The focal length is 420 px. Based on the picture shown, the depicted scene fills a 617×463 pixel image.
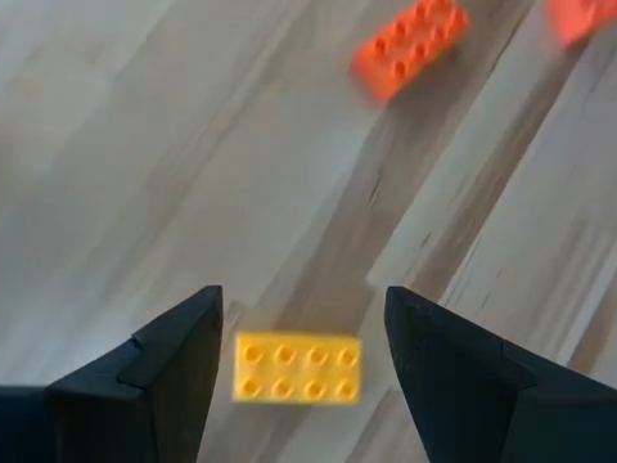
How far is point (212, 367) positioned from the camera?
0.303 ft

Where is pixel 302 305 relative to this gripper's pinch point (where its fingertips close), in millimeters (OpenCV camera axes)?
(-4, 21, 122)

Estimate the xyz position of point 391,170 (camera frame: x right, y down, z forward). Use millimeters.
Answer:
(48, -36, 248)

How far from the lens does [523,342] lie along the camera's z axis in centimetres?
25.7

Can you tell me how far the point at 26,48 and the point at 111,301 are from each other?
144 millimetres

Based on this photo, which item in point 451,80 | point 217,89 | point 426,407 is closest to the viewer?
point 426,407

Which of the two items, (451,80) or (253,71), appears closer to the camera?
(253,71)

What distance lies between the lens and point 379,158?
0.247 m

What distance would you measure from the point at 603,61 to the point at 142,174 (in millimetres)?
297

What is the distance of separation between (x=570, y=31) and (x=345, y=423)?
273mm

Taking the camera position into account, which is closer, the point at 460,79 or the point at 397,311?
the point at 397,311

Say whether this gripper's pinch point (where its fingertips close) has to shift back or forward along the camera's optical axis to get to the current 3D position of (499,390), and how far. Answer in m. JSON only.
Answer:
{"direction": "back", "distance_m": 0.043}

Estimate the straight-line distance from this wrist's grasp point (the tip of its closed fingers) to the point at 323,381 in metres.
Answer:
0.113

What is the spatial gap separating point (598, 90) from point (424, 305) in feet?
0.870

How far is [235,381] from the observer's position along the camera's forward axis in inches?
7.90

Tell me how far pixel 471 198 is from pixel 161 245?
182 millimetres

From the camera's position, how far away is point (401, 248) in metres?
0.246

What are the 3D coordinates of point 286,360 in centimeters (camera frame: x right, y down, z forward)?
(-1.1, 6.4, 20.6)

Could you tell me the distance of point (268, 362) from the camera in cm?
20.4

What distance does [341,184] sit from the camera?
0.792 feet

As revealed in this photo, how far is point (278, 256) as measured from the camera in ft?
0.757

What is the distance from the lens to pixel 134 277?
0.214 m

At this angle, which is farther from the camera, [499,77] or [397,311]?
[499,77]

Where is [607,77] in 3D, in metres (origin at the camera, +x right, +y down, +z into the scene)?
(0.191, -0.099, 0.283)

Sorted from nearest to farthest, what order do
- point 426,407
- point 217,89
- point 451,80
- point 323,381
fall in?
point 426,407
point 323,381
point 217,89
point 451,80

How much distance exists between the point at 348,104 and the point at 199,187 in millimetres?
99

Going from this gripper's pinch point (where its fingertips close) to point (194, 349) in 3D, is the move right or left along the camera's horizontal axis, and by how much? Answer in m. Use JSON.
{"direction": "left", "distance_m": 0.022}
